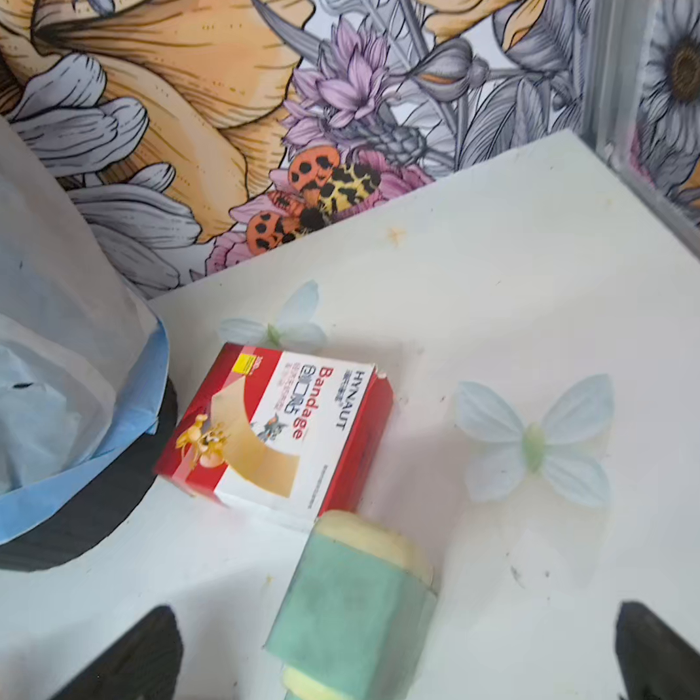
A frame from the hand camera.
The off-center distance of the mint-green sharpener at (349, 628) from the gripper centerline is 20 mm left.
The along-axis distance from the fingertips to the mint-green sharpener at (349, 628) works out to 56 mm.
